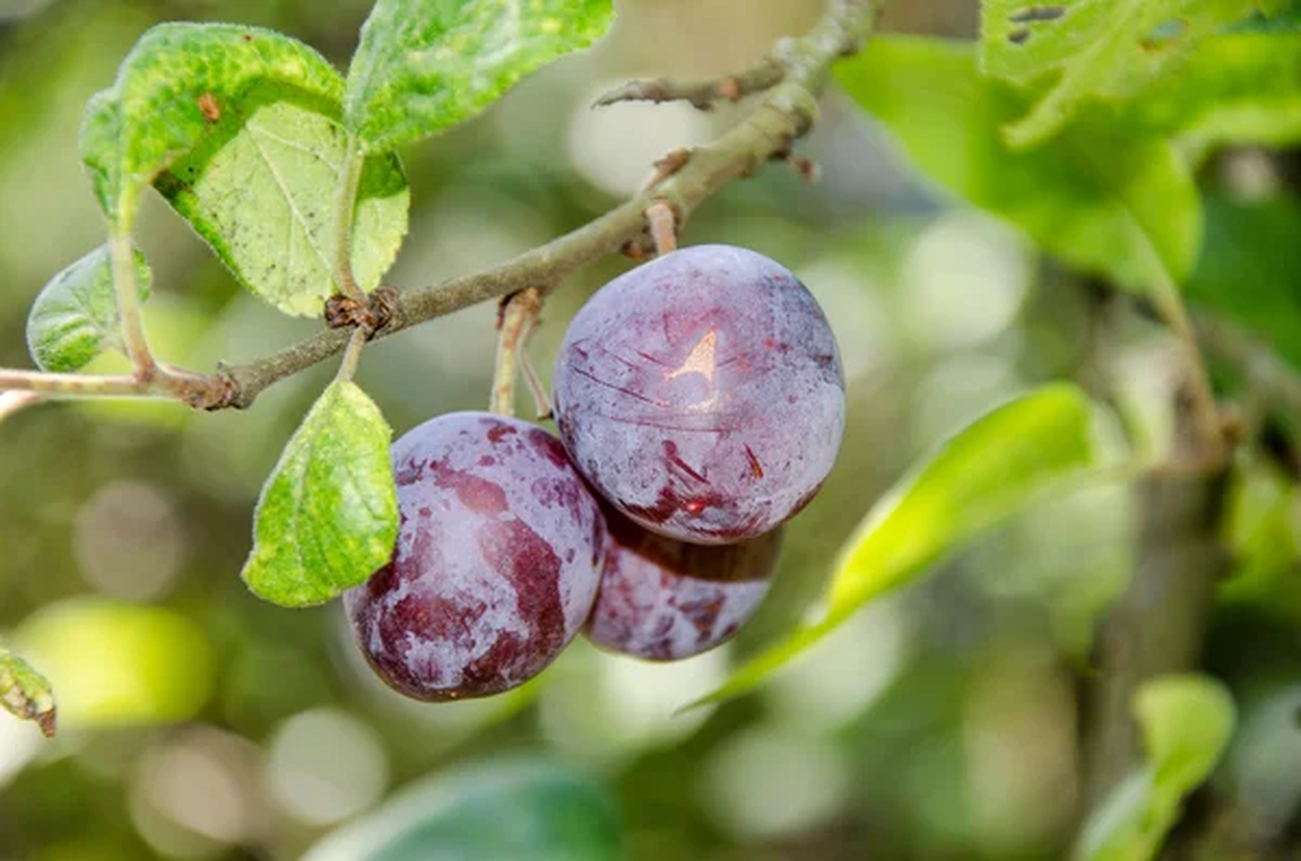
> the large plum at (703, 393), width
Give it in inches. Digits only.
1.5
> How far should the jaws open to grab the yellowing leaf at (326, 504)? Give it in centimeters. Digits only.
1.7
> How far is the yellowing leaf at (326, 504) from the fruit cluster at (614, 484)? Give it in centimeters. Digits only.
4.1
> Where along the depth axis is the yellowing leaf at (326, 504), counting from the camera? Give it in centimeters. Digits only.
24.7
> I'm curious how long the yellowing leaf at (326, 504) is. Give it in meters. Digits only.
0.028
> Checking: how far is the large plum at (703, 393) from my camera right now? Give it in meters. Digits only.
0.256
